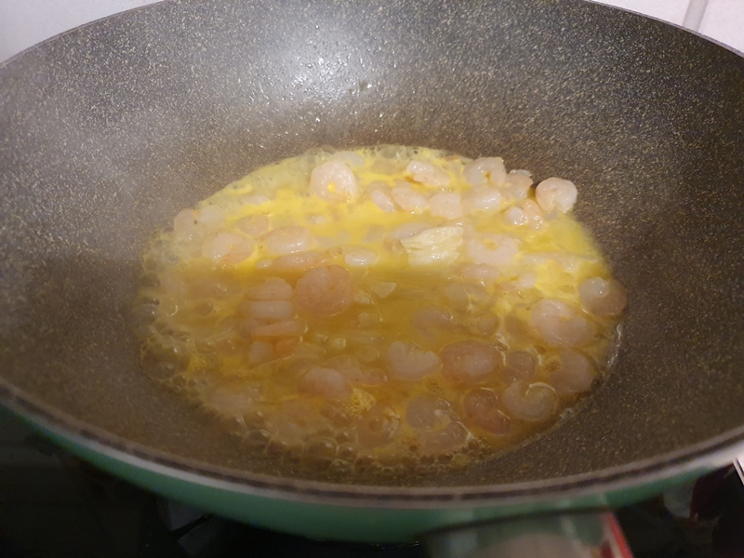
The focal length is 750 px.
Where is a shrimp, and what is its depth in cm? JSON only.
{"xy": [561, 324], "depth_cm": 29.1}
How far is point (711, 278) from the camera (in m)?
0.275
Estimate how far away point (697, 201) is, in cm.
29.5
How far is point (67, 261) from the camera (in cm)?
26.9
